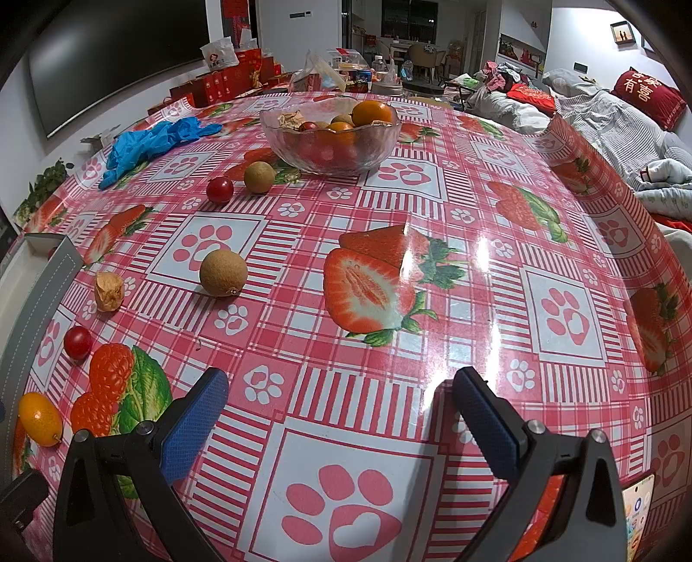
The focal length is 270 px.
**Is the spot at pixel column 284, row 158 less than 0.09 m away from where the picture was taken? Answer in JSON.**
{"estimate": false}

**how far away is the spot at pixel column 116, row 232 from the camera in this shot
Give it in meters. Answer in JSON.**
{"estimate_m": 0.184}

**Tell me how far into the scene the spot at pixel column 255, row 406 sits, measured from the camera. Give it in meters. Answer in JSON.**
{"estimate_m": 0.106}

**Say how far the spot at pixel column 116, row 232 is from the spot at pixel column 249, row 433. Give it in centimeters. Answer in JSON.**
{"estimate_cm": 22.9}

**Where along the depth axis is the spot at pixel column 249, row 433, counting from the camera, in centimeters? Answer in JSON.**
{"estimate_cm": 9.8}

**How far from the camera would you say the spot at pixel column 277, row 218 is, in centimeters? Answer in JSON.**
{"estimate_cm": 17.8}

